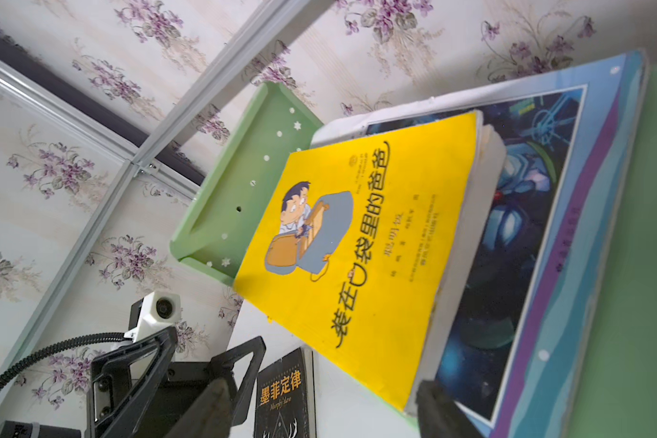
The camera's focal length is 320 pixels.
Gripper's leading side when heading for the larger white-blue book @ (550, 226), camera view: left or right? right
If I want to set a napkin beside the larger white-blue book @ (550, 226) on the side facing the yellow cartoon-man book @ (361, 246), which side of the larger white-blue book @ (550, 226) is that in the image, right or left? left
